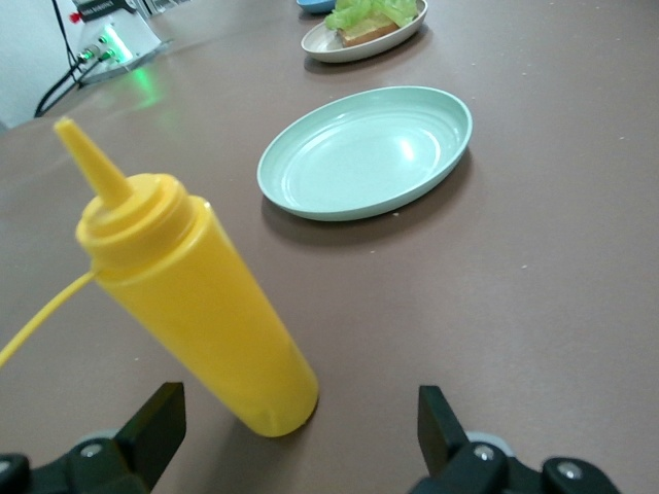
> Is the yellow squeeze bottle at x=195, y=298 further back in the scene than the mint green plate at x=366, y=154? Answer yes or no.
no
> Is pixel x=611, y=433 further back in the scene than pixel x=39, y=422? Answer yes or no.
no
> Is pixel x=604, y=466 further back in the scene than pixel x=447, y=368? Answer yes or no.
no
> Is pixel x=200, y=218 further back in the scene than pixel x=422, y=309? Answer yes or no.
no
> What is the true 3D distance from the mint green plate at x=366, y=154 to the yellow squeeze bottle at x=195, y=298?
Roughly 0.277 meters.
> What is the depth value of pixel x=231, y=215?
Maybe 0.386 meters.
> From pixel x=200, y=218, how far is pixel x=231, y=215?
It comes to 0.254 meters.
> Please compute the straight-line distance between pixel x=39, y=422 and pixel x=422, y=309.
Approximately 0.275 meters.
